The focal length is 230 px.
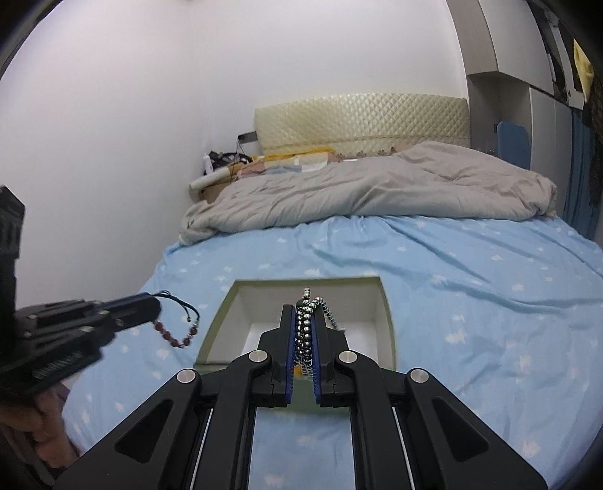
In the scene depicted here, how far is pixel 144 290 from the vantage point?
0.60 meters

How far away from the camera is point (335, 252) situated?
0.59 metres

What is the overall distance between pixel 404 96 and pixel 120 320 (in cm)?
194.7

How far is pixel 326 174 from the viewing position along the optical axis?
3.658 feet

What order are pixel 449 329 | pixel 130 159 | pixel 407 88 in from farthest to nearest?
1. pixel 407 88
2. pixel 130 159
3. pixel 449 329

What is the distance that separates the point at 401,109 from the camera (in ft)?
4.52

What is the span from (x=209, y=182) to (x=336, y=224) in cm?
120.6

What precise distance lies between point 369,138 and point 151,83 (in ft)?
5.31

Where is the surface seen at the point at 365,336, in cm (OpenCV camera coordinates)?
(11.4, 14.5, 36.9)

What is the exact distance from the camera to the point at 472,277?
1.359 feet

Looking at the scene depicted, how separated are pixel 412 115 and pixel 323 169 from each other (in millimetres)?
927

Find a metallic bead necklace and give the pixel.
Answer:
(304, 332)

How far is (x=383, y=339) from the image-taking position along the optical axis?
30.5 centimetres

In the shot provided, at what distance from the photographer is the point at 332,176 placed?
1067 millimetres

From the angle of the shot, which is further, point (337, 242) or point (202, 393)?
point (337, 242)

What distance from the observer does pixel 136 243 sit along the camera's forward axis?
104.6 cm

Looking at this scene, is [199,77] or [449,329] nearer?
[449,329]

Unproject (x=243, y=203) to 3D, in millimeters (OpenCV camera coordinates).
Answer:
(-217, -191, 875)
